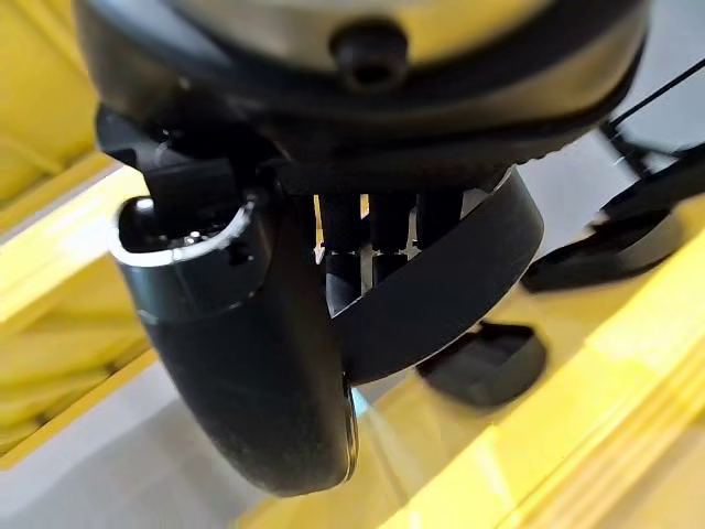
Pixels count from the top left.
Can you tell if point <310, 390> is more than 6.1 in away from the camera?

no

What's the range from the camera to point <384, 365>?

10.0 cm

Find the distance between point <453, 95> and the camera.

5.0 cm

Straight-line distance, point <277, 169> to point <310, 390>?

5.0 cm

